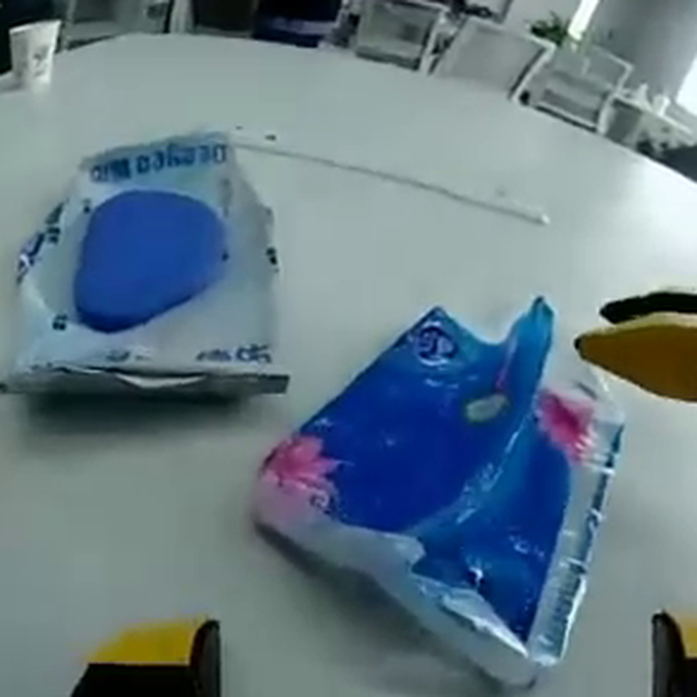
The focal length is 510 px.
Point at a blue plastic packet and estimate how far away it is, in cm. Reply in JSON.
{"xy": [449, 478], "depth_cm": 15.3}
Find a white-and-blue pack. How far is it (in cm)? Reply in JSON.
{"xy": [211, 344], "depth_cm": 17.7}
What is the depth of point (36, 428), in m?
0.141
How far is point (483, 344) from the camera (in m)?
0.213
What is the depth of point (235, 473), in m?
0.157
